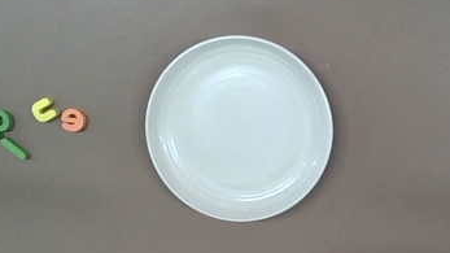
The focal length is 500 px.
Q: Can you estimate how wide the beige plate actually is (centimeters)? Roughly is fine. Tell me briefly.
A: The real-world width of the beige plate is close to 20 centimetres.
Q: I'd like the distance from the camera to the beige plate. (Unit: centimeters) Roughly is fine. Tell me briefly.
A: The beige plate appears at a camera distance of 55 centimetres.
